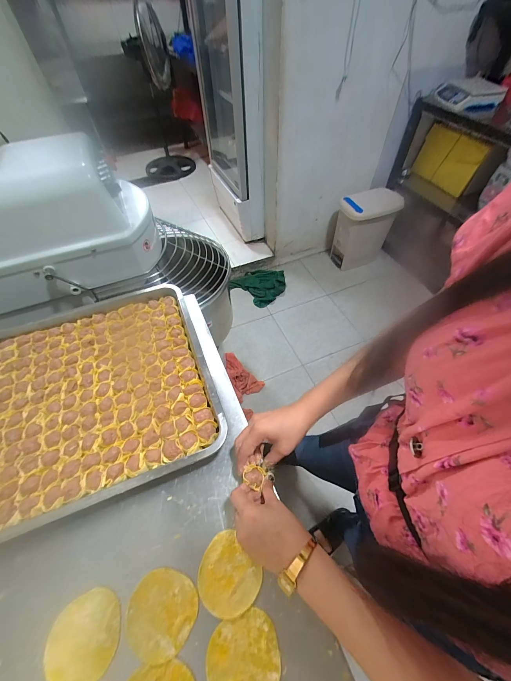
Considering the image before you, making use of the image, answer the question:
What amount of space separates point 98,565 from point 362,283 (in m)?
1.774

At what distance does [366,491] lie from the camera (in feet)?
1.095

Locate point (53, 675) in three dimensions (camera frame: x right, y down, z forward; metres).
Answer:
(-0.225, 0.374, 0.302)

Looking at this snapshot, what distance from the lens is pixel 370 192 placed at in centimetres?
157.8

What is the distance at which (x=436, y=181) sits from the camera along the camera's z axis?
1461 mm

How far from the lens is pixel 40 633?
0.322 metres

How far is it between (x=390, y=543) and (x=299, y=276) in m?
1.695

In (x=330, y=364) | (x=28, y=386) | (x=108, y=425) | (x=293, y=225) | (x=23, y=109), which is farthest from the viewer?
(x=293, y=225)

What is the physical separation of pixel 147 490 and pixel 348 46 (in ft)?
5.081

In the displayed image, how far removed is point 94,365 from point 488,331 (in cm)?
57.2

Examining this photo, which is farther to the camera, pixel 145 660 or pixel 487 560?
pixel 145 660

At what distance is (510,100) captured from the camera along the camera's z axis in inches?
46.51

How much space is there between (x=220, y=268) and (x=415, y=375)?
2.642ft

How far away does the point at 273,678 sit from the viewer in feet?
0.976

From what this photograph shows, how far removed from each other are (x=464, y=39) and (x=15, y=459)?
206.9 centimetres

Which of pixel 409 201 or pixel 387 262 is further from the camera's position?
pixel 387 262

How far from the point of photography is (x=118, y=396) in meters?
0.475

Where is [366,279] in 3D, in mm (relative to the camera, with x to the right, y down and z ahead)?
(716, -397, 1749)

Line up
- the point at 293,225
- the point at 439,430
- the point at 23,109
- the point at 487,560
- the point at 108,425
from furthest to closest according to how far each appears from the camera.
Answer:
the point at 293,225 > the point at 23,109 > the point at 108,425 > the point at 439,430 > the point at 487,560

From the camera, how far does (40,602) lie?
337mm

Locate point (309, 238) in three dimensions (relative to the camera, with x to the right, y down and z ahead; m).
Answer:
(0.361, -0.685, 1.814)

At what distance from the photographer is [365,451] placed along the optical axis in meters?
0.353
